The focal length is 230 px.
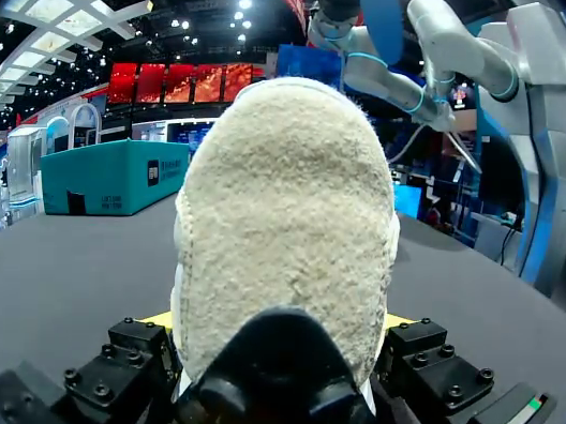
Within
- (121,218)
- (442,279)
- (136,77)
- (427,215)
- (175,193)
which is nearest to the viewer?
(442,279)

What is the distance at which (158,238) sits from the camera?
0.870 ft

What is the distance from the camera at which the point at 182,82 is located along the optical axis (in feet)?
15.822

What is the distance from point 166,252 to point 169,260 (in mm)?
24

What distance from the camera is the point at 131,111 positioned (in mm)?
4632

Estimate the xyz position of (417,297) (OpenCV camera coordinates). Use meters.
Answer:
(0.121, 0.074, 0.167)

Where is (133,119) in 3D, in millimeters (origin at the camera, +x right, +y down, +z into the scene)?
(-3953, -2544, 4712)

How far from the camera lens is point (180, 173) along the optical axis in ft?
2.006

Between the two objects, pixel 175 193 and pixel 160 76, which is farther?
pixel 160 76

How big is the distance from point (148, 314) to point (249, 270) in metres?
0.129

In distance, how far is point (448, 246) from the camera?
0.299 m

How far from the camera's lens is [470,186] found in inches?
86.69

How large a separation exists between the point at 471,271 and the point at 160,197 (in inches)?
24.00

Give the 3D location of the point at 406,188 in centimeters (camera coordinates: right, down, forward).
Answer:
(158.0, -32.1, 259.8)

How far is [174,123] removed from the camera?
16.495 ft

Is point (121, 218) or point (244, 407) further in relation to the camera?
point (121, 218)

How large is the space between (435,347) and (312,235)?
64 millimetres

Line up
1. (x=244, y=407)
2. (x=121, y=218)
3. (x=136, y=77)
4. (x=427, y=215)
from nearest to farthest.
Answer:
(x=244, y=407) < (x=121, y=218) < (x=427, y=215) < (x=136, y=77)

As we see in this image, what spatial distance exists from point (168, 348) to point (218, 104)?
6076 millimetres

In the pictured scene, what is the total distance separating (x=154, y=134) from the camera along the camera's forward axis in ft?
16.248

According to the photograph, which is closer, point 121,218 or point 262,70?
point 121,218

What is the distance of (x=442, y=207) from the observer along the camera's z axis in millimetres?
3182

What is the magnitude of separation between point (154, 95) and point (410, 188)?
6.106 meters
